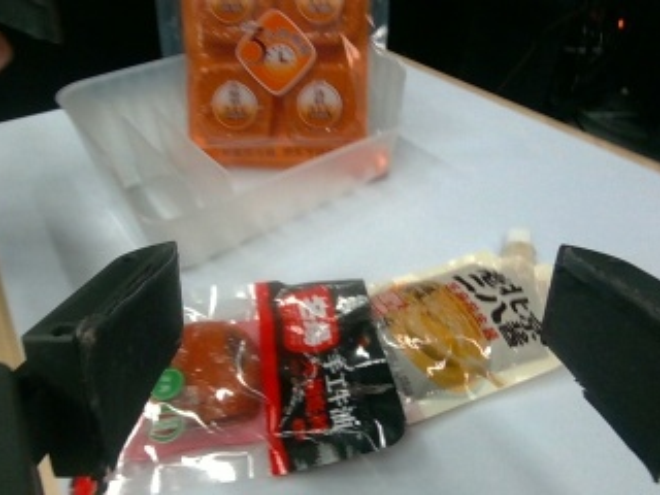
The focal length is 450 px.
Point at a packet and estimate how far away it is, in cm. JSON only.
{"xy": [277, 50], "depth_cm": 35.0}
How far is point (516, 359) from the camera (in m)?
0.24
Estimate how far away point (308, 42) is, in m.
0.35
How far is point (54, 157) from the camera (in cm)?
42.4
